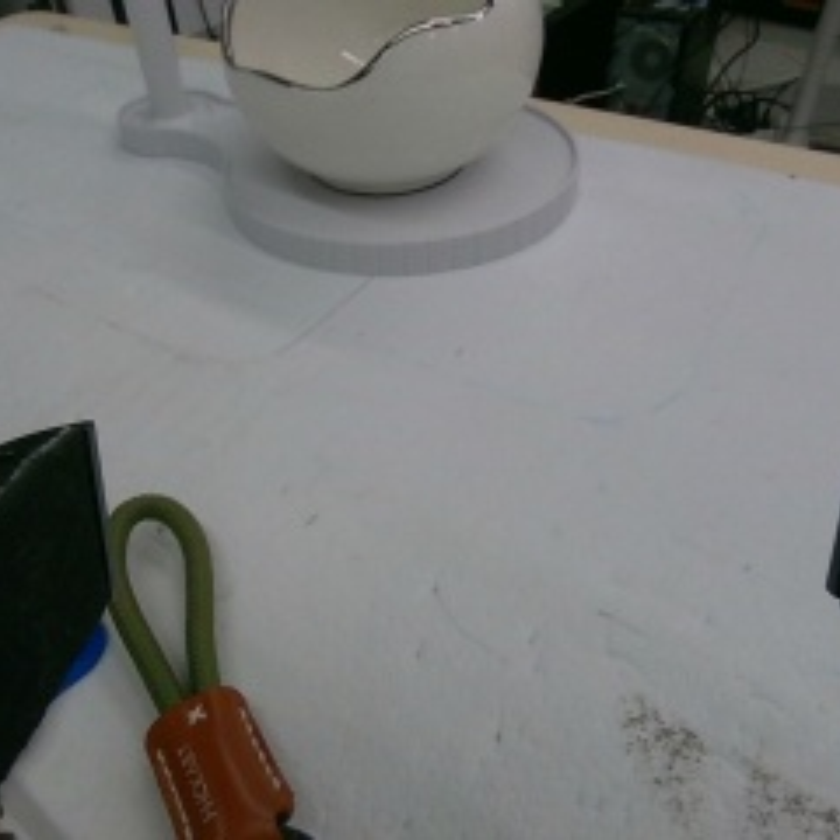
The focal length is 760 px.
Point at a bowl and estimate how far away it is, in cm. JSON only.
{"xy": [379, 85], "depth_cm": 27.3}
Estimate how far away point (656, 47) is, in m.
1.51
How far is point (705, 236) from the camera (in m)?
0.32
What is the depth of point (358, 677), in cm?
18.5
